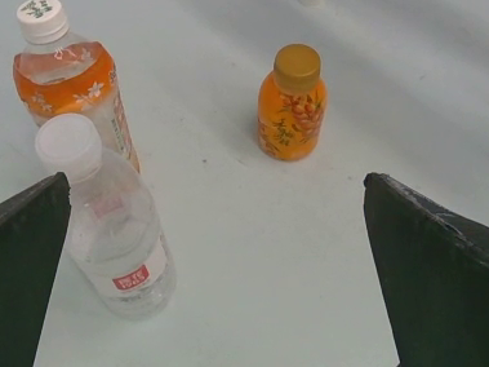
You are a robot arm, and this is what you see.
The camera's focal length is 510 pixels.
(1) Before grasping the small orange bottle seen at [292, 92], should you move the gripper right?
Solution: Yes
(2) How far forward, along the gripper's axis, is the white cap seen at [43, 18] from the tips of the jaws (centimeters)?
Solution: 17.1
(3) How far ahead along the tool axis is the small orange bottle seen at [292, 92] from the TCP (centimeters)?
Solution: 21.6
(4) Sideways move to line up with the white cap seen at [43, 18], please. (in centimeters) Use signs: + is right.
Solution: -10.9
